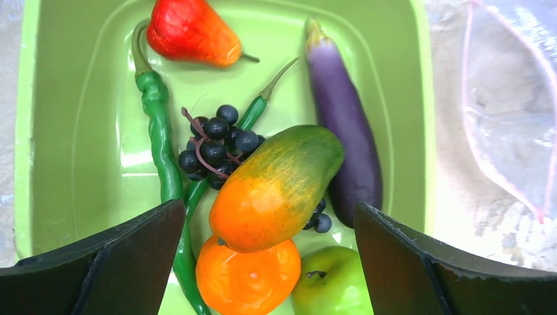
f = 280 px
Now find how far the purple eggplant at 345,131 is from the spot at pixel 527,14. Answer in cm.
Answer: 30.9 centimetres
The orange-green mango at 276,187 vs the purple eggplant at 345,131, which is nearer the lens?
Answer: the orange-green mango
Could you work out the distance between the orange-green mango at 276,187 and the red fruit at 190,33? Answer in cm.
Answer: 13.6 centimetres
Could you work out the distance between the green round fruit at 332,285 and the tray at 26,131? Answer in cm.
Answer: 23.0 centimetres
